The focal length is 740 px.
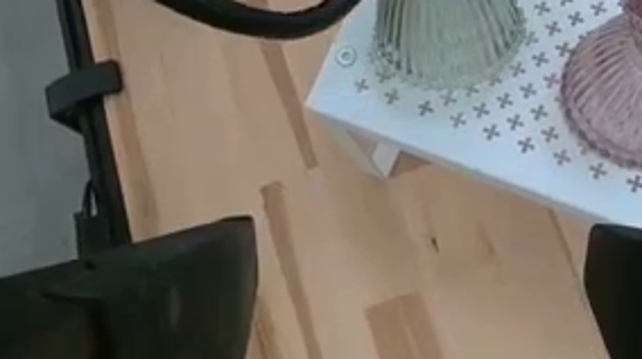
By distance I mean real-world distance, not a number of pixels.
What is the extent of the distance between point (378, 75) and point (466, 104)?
4.4 centimetres

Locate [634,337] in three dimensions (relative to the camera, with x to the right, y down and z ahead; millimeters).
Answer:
(43, 22, 100)

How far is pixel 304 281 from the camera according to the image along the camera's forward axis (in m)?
0.49

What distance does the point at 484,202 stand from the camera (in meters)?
0.47

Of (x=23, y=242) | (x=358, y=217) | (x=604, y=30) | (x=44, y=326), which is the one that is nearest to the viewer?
(x=44, y=326)

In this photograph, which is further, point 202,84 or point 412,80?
point 202,84

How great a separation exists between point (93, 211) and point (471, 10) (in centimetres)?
34.3

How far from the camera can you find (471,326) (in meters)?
0.46

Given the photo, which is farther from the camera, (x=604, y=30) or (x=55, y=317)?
(x=604, y=30)

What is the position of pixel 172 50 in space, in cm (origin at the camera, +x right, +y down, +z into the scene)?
(-11.1, -9.8, 55.6)

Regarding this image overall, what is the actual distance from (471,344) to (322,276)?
4.11 inches

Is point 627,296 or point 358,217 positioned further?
point 358,217

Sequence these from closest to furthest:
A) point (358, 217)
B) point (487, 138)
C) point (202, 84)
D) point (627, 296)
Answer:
1. point (627, 296)
2. point (487, 138)
3. point (358, 217)
4. point (202, 84)

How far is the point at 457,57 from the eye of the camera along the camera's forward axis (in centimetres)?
30.7

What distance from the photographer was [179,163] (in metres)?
0.53

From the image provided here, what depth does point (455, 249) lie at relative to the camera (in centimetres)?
47.0

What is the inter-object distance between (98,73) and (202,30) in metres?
0.09

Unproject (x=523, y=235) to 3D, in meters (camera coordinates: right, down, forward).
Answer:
(0.128, 0.035, 0.461)

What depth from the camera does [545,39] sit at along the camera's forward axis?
1.075ft

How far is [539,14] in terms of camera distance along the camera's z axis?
331mm

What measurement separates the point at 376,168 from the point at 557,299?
0.14m

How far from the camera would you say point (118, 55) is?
567 mm

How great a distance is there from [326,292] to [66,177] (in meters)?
1.21
